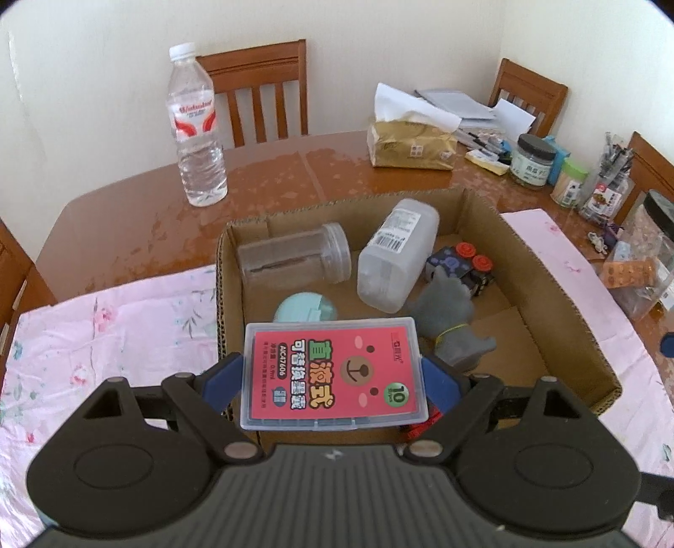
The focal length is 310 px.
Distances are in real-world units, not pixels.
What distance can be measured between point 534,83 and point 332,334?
1.379m

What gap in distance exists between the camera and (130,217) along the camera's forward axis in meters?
0.386

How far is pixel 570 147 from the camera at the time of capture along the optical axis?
87.6 centimetres

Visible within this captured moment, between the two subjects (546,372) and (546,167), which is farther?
(546,167)

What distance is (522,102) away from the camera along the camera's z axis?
0.996 metres

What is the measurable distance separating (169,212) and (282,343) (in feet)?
1.117

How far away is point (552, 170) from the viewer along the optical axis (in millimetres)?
420

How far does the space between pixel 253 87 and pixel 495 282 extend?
1007 millimetres

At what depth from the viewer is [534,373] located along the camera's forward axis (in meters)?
0.217

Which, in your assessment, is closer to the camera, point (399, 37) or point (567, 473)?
point (567, 473)

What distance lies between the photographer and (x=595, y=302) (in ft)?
0.921

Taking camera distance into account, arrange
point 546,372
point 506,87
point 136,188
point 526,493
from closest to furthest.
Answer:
point 526,493 → point 546,372 → point 136,188 → point 506,87

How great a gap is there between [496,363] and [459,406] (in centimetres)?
18.2

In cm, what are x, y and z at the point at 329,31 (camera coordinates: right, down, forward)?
(-1.6, -89.7, 85.5)

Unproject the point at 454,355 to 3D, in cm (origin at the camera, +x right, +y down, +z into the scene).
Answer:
(7.9, 4.7, 19.2)

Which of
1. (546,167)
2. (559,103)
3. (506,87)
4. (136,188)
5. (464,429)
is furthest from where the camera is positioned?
(506,87)

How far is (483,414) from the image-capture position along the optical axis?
0.238ft

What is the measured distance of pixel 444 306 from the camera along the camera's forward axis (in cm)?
21.2

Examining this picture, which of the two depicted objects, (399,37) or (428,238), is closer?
(428,238)

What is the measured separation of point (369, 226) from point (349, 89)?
3.393ft

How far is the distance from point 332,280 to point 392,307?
2.23 inches

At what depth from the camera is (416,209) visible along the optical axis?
0.836 ft

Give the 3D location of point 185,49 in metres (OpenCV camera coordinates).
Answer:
(-0.168, -0.263, 0.250)
